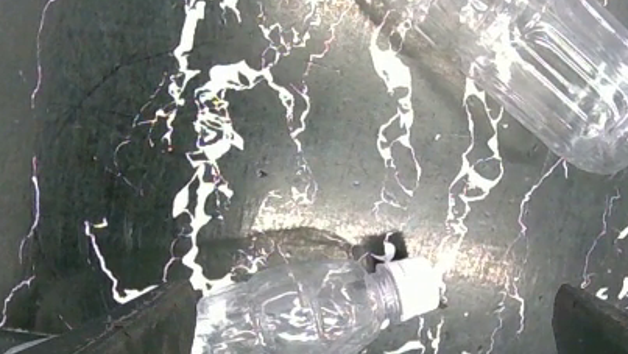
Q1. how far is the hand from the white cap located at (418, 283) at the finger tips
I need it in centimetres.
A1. roughly 16.2 centimetres

